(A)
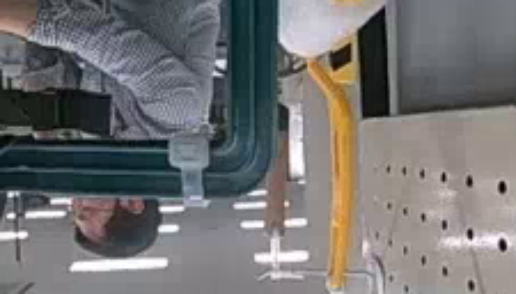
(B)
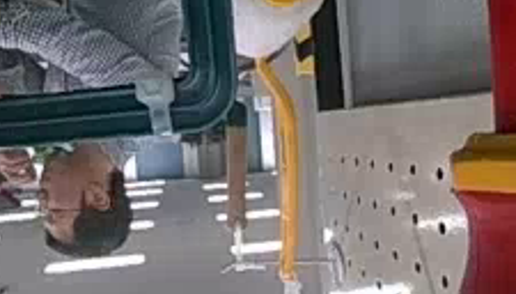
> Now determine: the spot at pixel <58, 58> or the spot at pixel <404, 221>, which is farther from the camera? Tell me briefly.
the spot at pixel <58, 58>
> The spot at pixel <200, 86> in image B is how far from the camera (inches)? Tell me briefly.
Around 4.6 in.
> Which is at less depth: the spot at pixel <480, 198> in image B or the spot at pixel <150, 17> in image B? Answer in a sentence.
The spot at pixel <480, 198> in image B is closest.
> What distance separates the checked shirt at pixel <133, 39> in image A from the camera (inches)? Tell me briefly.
About 39.0 in.
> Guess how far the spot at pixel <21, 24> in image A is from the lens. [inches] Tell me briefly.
Close to 34.9 in.
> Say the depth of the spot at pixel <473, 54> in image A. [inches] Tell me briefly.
Roughly 12.8 in from the viewpoint.
